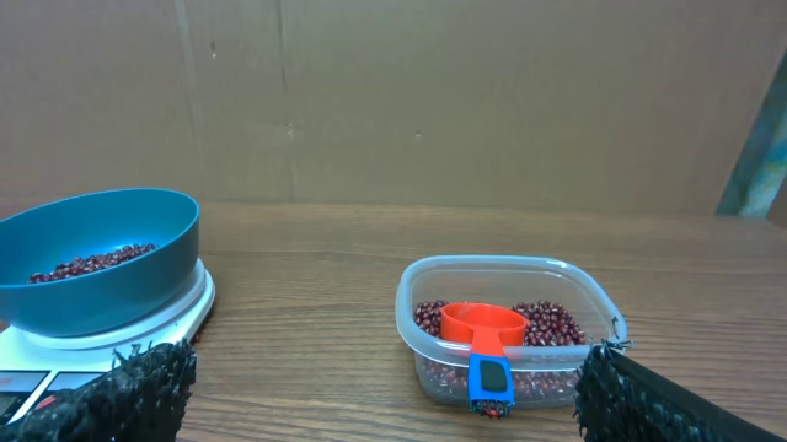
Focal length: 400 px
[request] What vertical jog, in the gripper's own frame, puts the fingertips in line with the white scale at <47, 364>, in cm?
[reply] 15.4 down
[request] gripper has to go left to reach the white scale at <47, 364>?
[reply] yes
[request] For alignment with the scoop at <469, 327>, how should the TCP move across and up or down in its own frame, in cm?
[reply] 5.3 right / 11.1 down
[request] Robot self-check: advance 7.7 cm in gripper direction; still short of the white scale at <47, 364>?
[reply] yes
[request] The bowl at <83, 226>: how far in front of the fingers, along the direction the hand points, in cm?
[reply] 27.7
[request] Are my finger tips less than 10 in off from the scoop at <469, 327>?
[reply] yes
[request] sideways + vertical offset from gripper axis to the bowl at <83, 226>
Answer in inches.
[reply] 12.0 left / 3.8 down
